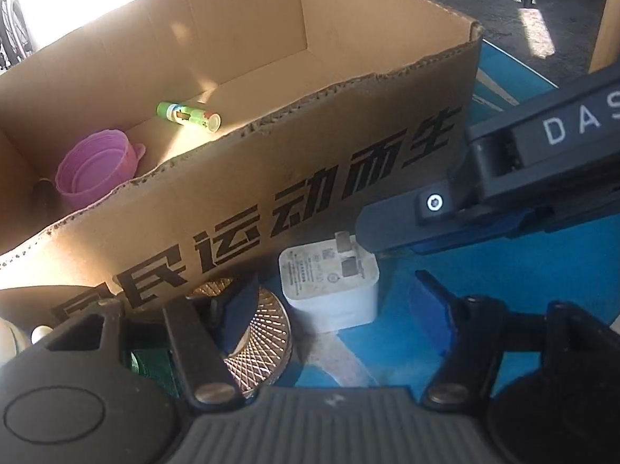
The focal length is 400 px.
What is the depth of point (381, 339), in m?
0.20
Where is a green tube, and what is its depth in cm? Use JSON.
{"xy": [189, 115], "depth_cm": 31.7}
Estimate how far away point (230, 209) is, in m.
0.17
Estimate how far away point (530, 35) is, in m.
1.29
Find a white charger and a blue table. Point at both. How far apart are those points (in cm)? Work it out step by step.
White charger: at (330, 286), depth ~ 17.2 cm
Blue table: at (515, 265), depth ~ 22.0 cm
Gap across the image ~ 11.3 cm
Depth gap = 22.0 - 17.2 = 4.8 cm
Distance = sqrt(gap across the image**2 + depth gap**2) = sqrt(11.3**2 + 4.8**2) = 12.3 cm
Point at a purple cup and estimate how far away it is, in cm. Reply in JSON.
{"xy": [97, 170], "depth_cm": 29.5}
